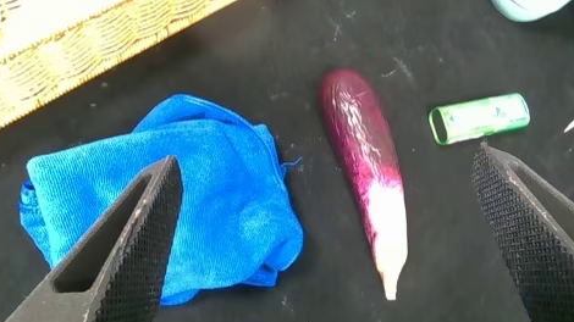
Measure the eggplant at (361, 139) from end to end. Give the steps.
Physical size ≈ 15.0 cm
Edge pixels: (336, 69), (405, 261)
Size in pixels = √((405 − 336)² + (261 − 69)²) = 204 px
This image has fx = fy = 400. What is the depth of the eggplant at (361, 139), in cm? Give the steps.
Distance = focal length × physical size ÷ size in pixels = 400 × 15.0 ÷ 204 = 29.4 cm
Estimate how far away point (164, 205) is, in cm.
10.5
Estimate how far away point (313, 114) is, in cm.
31.6
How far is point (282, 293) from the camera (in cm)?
27.7
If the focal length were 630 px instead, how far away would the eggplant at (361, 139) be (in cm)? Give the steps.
Distance = focal length × physical size ÷ size in pixels = 630 × 15.0 ÷ 204 = 46.3 cm
